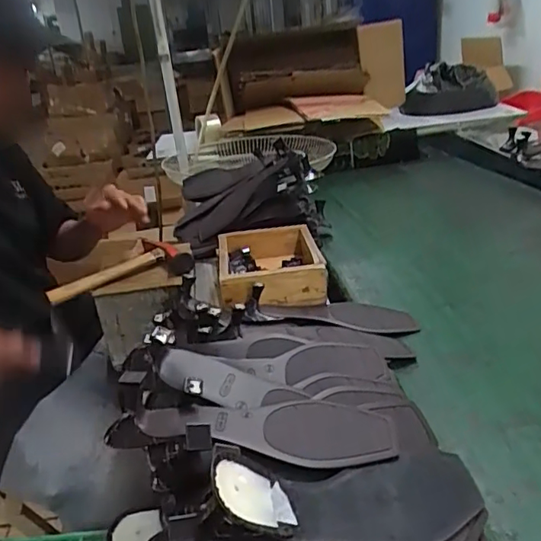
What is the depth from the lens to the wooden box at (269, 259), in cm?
85.3
